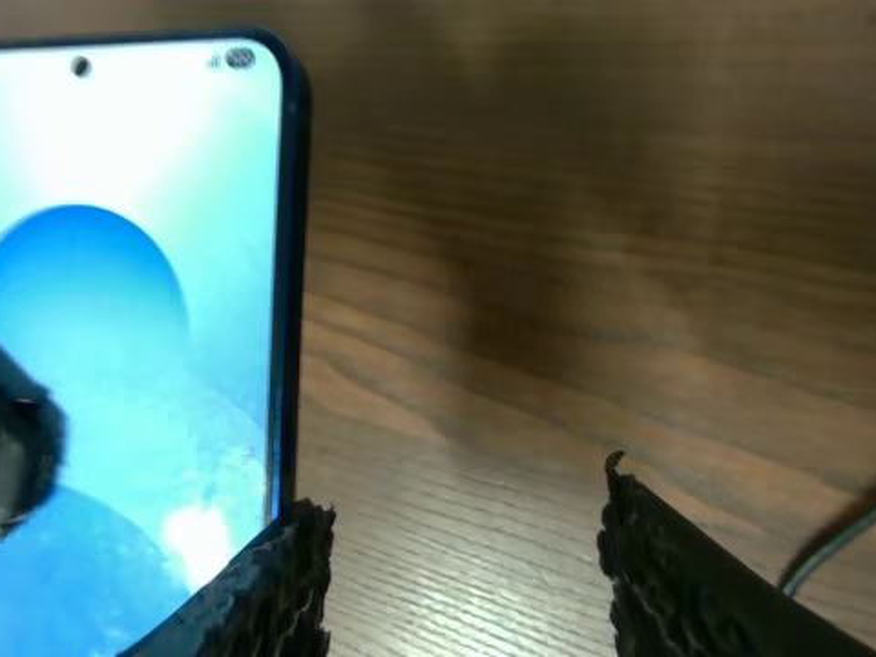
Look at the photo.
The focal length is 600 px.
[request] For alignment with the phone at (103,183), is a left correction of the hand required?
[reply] Yes
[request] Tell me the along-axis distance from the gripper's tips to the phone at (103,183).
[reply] 3.0 centimetres
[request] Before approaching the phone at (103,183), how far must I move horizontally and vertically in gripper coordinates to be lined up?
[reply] 5.8 centimetres to the left, then 5.1 centimetres up
